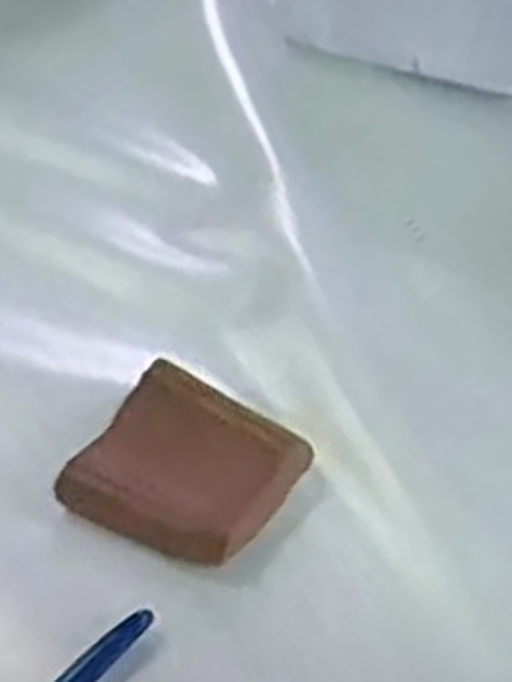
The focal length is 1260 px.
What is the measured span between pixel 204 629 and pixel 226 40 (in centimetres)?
45.0

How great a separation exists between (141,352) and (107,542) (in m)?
0.110

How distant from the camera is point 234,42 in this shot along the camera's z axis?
2.745ft

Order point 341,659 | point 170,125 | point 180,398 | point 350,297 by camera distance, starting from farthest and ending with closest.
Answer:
point 170,125, point 350,297, point 180,398, point 341,659

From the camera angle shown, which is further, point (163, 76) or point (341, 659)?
point (163, 76)

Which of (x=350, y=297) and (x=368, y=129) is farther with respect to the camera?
(x=368, y=129)

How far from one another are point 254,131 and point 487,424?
0.260 meters

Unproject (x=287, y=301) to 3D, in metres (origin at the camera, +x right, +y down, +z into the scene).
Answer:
(0.017, -0.021, 0.665)

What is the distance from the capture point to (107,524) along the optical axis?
21.99 inches

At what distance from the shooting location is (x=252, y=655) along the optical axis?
1.680 feet

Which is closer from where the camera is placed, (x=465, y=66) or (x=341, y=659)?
(x=341, y=659)

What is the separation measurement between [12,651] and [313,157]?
0.383 m

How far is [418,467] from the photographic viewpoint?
1.926 ft

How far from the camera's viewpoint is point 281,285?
67.4cm

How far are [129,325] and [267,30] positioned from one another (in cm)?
27.5

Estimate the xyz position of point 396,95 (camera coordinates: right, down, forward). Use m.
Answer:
(0.089, -0.155, 0.803)

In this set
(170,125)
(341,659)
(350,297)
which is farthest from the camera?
(170,125)

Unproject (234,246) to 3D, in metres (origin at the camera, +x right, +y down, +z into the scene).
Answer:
(-0.012, -0.051, 0.682)

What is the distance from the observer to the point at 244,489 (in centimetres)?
55.0

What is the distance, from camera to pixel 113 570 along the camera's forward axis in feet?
1.802

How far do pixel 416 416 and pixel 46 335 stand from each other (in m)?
0.196

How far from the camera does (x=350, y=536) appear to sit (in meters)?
0.546

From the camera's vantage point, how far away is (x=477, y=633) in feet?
1.697
